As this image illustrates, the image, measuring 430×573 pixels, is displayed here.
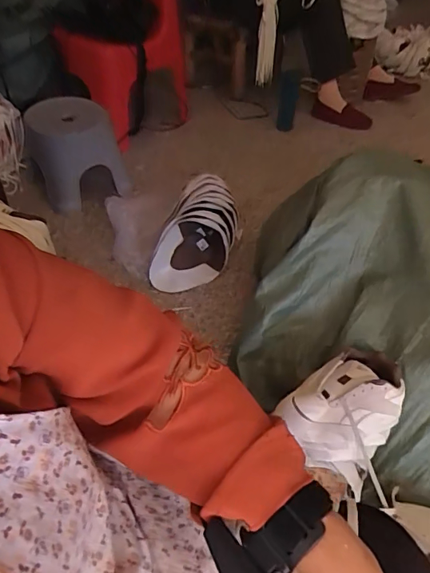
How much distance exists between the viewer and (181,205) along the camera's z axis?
1.156m

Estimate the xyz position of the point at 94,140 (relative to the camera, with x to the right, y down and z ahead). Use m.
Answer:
(-0.341, -0.414, 1.276)

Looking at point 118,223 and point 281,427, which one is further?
point 118,223

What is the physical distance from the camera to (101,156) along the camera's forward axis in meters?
1.290

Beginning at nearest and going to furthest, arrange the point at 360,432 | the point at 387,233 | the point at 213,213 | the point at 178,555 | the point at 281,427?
the point at 281,427 < the point at 178,555 < the point at 360,432 < the point at 387,233 < the point at 213,213

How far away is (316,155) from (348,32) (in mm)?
383

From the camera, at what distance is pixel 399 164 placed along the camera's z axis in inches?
34.05

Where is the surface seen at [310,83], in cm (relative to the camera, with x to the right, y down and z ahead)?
(30.8, -65.6, 145.0)

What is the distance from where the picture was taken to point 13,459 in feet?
0.770

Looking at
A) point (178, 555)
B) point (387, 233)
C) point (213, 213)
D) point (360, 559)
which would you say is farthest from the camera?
point (213, 213)

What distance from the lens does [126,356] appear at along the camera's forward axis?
0.298m

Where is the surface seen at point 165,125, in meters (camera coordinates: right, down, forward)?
(-0.169, -0.553, 1.546)

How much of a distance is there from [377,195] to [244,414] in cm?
67.6

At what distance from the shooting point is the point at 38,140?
4.144 feet

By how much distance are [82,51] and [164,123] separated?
1.065 feet

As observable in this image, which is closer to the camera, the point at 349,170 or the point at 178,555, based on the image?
the point at 178,555

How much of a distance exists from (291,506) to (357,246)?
0.661 m

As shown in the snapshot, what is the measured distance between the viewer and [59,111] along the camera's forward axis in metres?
1.233

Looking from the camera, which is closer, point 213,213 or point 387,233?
point 387,233

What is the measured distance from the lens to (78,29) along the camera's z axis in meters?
1.386

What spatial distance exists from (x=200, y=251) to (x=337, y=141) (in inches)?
29.47

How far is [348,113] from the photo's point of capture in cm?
159.4

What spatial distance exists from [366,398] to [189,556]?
0.438 m
